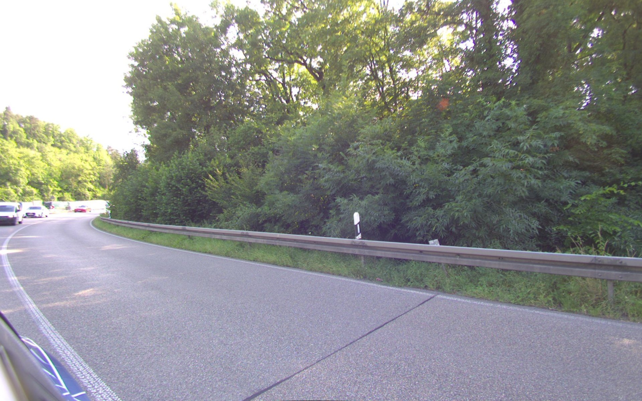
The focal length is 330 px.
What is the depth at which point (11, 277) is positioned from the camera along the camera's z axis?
7069 millimetres

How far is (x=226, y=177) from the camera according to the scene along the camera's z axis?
1651cm

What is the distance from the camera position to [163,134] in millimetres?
25928

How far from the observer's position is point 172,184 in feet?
56.0

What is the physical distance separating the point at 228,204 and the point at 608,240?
13352 millimetres

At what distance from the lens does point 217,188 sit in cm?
1557

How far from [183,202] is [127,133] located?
34.4 meters

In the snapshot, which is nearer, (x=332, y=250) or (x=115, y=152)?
(x=332, y=250)

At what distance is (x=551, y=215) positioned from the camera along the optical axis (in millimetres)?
7755

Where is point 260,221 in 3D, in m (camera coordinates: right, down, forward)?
(-2.17, 0.84, 13.13)

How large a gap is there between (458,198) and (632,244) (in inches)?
124

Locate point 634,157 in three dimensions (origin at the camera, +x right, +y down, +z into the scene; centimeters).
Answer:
(900, -114, 943)

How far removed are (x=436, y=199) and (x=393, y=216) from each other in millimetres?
998

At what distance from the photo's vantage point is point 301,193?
1088 cm

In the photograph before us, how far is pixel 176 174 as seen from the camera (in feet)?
56.8

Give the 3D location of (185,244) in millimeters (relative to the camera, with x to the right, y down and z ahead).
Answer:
(-4644, 1564, 11849)

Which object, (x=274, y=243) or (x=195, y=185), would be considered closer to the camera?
(x=274, y=243)

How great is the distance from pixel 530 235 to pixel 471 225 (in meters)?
1.80

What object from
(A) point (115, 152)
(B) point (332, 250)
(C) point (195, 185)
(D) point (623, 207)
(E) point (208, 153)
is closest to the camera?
(B) point (332, 250)

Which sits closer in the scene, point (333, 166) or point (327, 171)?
point (333, 166)

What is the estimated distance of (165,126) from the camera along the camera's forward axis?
82.2 ft

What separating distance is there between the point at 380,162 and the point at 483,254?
308cm

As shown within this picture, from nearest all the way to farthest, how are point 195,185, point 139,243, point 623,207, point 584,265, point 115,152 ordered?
point 584,265, point 623,207, point 139,243, point 195,185, point 115,152
